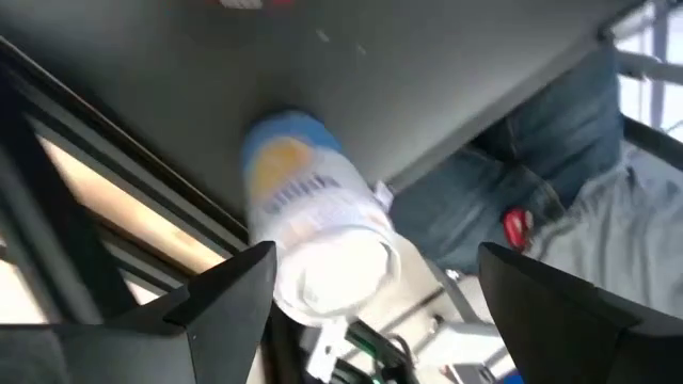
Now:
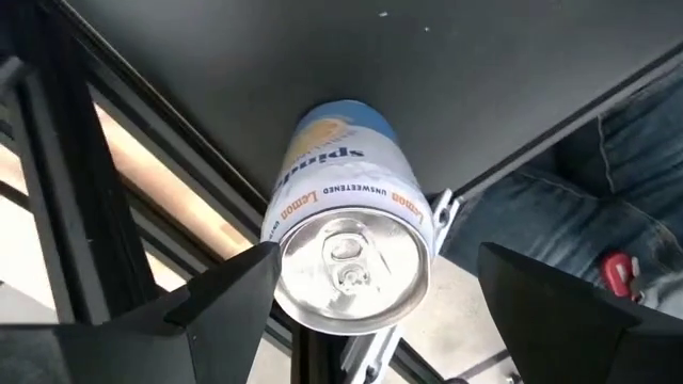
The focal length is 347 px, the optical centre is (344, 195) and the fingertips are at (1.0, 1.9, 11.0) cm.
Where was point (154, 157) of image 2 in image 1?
[102, 177]
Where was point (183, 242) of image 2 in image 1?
[138, 253]
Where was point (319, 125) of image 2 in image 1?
[280, 146]
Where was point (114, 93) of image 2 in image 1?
[55, 120]
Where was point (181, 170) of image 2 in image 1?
[131, 186]
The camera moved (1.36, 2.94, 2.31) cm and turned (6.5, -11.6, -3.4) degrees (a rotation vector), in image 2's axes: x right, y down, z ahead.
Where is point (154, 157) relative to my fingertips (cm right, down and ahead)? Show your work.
Match in image 1: (102, 177)
Lens distortion: small
Without the rotation = (102, 177) rotated by (-6.5, 11.6, 3.4) degrees = (195, 205)
Shift in y = 205 - 157 = 48 px
Pixels from centre = 205 - 195 = 10 px
Depth = (focal length * move down - pixels from centre * move ahead) / shift = (347 * 2.94 - 10 * 2.31) / 48 = (1020.18 - 23.1) / 48 = 997.08 / 48 = 20.8 cm
Right of the camera: about -11.6 cm
Down from the camera: about -2.3 cm
Offset = (right, down, depth) - fingertips = (-11.6, -2.3, 20.8) - (1.0, 1.9, 11.0) = (-12.6, -4.2, 9.8) cm
Between the fingers? no
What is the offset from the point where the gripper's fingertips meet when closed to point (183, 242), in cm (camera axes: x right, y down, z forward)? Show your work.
Match in image 1: (138, 253)
Lens distortion: small
Without the rotation = (138, 253) rotated by (-6.5, 11.6, 3.4) degrees = (217, 278)
Shift in y = 278 - 242 = 36 px
Pixels from centre = 278 - 195 = 83 px
Depth = (focal length * move down - pixels from centre * move ahead) / shift = (347 * 2.94 - 83 * 2.31) / 36 = (1020.18 - 191.73) / 36 = 828.45 / 36 = 23.0 cm
Right of the camera = (x - centre x) * depth / focal length = (183 - 344) * 23.0 / 347 = -10.7 cm
Down from the camera = (y - centre y) * depth / focal length = (242 - 195) * 23.0 / 347 = 3.1 cm
Offset = (right, down, depth) - fingertips = (-10.7, 3.1, 23.0) - (1.0, 1.9, 11.0) = (-11.7, 1.2, 12.0) cm
Between the fingers? no
